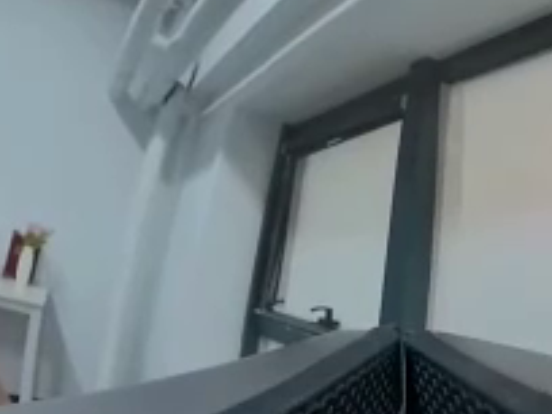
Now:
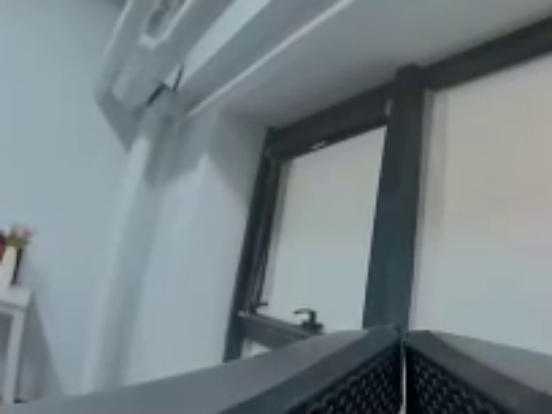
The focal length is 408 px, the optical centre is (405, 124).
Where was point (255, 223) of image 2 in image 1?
[271, 220]
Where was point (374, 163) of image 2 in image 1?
[390, 158]
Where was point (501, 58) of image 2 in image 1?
[517, 49]
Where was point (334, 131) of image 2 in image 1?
[349, 126]
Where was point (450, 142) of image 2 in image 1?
[466, 136]
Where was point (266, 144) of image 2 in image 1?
[281, 141]
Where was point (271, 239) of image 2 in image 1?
[287, 236]
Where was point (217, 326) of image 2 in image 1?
[234, 323]
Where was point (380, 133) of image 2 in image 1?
[395, 128]
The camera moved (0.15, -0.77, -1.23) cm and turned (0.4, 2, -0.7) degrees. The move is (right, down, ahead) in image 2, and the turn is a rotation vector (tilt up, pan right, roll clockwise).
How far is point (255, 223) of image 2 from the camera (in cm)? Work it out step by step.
In image 1: (271, 220)
Lens distortion: too large to triangulate
Estimated depth: about 168.0 cm
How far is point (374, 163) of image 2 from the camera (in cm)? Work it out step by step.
In image 1: (390, 158)
Lens distortion: small
Corrected for the turn = (390, 158) rotated by (-0.4, -2, 0.7) degrees = (375, 161)
Parallax in y = 161 - 163 = -2 px, too small to triangulate
Estimated depth: about 130.5 cm
